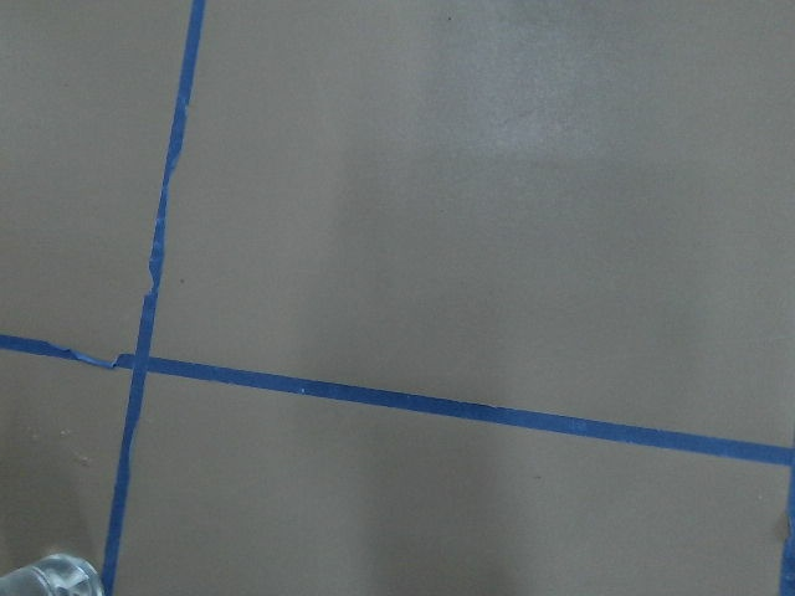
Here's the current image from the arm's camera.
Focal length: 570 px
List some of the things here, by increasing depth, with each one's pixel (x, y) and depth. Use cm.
blue tape: [506, 416]; 34.3 cm
blue tape: [140, 359]; 38.3 cm
blue tape: [32, 347]; 39.6 cm

